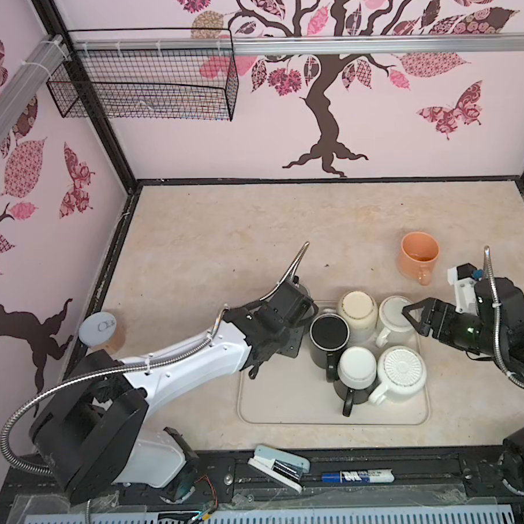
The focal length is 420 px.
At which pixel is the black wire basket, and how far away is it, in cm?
(116, 74), 97.3 cm
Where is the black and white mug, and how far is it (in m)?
(357, 369), 0.787 m
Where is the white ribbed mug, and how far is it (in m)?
(402, 369), 0.798 m
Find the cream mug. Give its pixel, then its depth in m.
(360, 307), 0.875 m
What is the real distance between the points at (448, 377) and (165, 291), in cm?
66.8
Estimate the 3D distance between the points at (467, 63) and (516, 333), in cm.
69.2
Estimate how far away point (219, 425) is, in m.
0.818
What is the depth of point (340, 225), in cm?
113.3
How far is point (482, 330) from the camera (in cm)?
66.4
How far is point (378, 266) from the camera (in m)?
1.052
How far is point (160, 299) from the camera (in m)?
0.997
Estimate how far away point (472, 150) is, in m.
1.213
